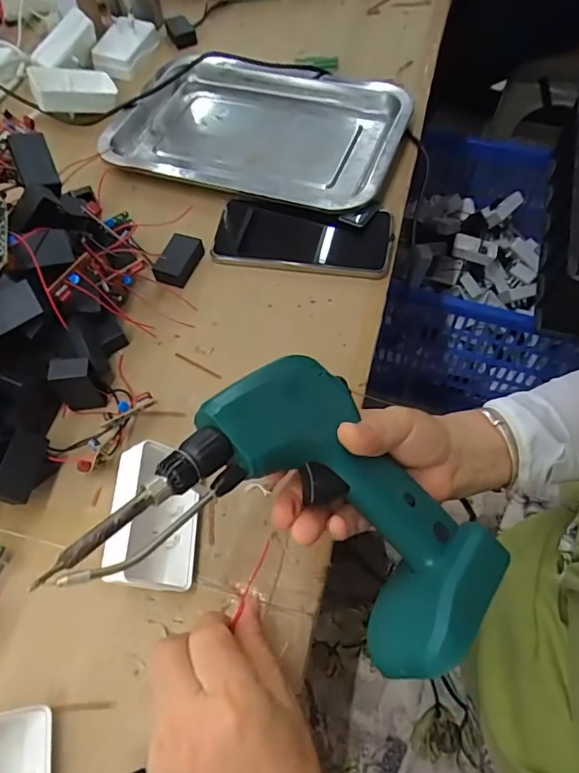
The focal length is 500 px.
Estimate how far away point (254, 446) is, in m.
0.237
